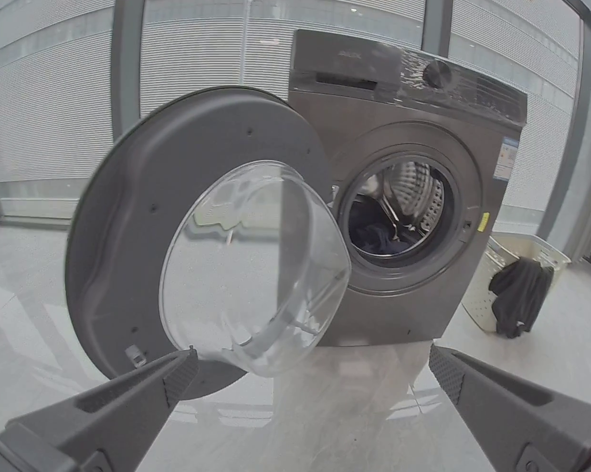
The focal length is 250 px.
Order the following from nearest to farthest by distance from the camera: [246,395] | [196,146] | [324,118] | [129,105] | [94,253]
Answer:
[94,253], [196,146], [324,118], [246,395], [129,105]

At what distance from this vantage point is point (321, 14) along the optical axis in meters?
0.899

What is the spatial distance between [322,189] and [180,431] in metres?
0.656

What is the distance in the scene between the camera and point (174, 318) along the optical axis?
0.241 meters

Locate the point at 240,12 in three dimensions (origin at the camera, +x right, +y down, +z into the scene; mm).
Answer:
(-268, -1032, 884)

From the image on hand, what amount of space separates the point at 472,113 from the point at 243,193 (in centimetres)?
52.3

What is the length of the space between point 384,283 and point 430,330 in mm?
309

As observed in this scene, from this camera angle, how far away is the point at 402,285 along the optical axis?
64.8 centimetres

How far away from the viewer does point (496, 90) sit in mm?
403

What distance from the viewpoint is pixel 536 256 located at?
84.1 cm

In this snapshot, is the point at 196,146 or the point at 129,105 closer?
the point at 196,146

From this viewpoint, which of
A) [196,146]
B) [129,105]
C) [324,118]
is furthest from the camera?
[129,105]

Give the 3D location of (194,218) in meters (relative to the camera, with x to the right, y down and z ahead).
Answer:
(-0.098, -0.017, 0.230)

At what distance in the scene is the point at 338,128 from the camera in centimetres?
45.8

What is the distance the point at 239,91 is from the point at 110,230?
18.4 cm

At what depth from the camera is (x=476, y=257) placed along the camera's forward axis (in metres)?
0.612

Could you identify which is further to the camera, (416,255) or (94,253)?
(416,255)

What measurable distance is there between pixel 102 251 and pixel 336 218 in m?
0.462

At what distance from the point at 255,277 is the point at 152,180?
0.523ft

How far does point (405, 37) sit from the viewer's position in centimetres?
93.9

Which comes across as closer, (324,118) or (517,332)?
(324,118)

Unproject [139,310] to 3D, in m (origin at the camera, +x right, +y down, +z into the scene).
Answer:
(-0.149, 0.071, 0.211)

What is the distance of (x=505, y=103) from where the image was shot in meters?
0.411
